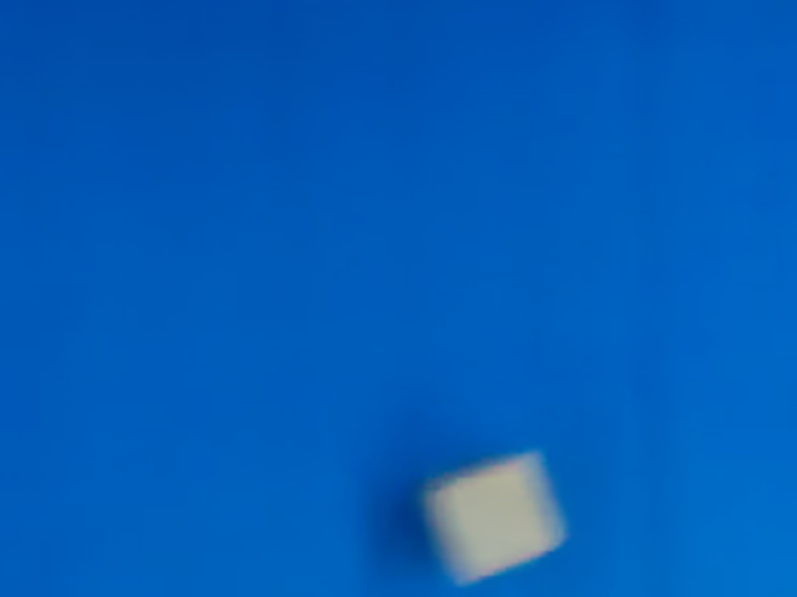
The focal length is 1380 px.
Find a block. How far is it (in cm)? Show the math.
Pixel: (488, 503)
Opposite edges: (432, 538), (552, 498)
Apparent span = sqrt((552 - 432)**2 + (538 - 498)**2) = 126 px
True span ~ 3.9 cm
Depth = focal length * true span / apparent span = 1380 * 3.9 / 126 = 42.7 cm
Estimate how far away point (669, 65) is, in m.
0.458
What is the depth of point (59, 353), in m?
0.449
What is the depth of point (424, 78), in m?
0.454
